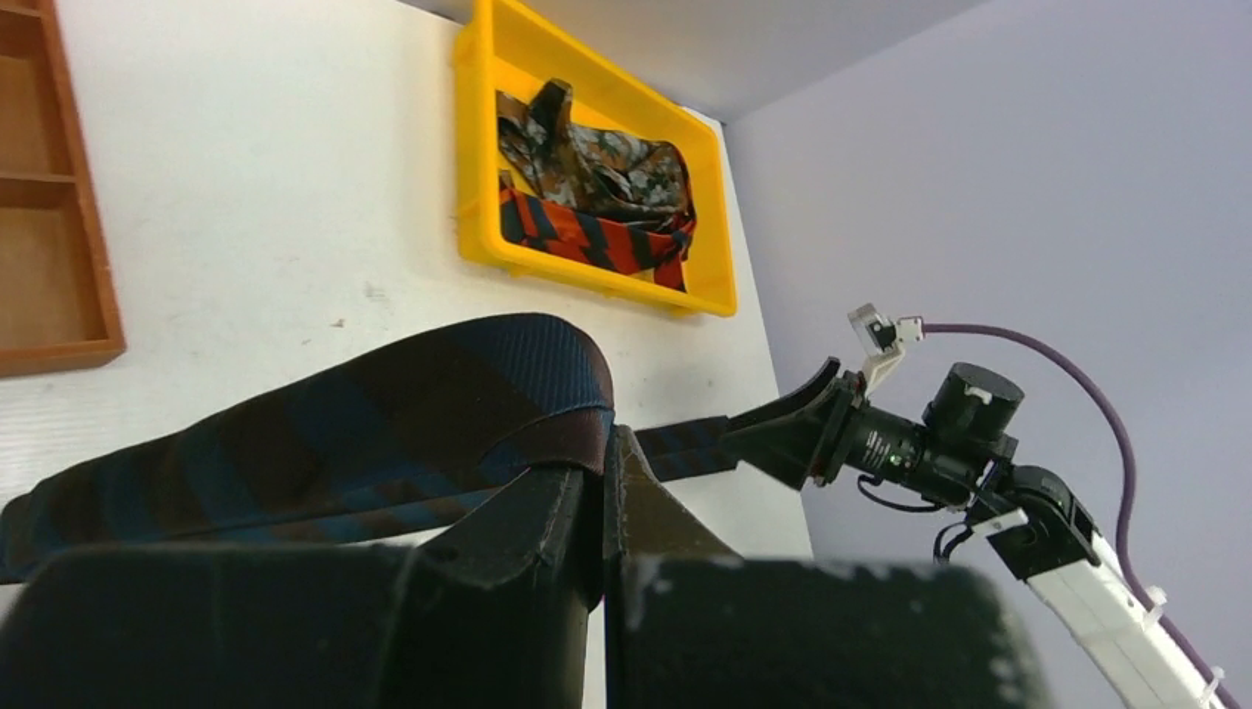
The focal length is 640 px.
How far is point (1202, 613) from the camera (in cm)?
70.9
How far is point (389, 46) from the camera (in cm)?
53.0
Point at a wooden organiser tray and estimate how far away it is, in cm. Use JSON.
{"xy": [58, 303], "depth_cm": 33.1}
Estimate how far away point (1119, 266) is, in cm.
72.7
